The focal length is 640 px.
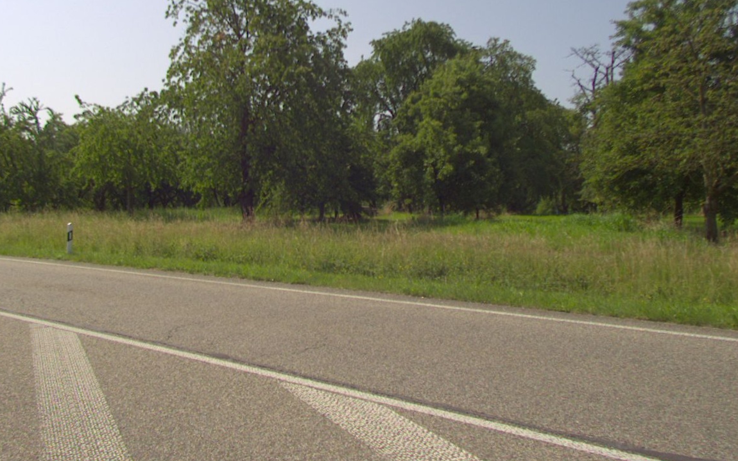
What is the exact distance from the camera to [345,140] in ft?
101

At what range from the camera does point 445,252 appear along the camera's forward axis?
1320cm

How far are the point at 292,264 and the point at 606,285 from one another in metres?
6.16

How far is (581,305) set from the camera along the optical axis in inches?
349

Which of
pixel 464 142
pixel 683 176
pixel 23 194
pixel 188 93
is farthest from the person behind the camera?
pixel 23 194

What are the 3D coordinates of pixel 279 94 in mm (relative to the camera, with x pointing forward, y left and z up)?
(21904, 3131, 4618)

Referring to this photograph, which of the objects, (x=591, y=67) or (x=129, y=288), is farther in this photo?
(x=591, y=67)

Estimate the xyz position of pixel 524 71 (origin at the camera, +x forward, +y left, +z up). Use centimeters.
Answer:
(5920, -1375, 1395)

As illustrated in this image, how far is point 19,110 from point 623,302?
119 ft

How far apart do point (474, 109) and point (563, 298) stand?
890 inches

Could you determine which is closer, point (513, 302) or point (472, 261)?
point (513, 302)

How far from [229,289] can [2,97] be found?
3186 centimetres

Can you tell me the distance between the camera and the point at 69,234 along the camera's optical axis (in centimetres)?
1873

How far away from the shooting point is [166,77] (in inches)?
773

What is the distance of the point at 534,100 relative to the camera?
59.2m

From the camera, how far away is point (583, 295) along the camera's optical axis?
34.9 feet

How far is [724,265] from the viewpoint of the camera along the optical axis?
35.8 feet

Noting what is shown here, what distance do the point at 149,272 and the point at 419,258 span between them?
5.70m

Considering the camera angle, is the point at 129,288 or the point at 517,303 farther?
the point at 129,288

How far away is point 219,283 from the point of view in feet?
37.4

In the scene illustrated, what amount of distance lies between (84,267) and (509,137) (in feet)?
70.8

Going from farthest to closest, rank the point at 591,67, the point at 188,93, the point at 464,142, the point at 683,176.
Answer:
1. the point at 591,67
2. the point at 464,142
3. the point at 188,93
4. the point at 683,176

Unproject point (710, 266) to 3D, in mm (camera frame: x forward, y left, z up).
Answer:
(10892, -5268, -516)
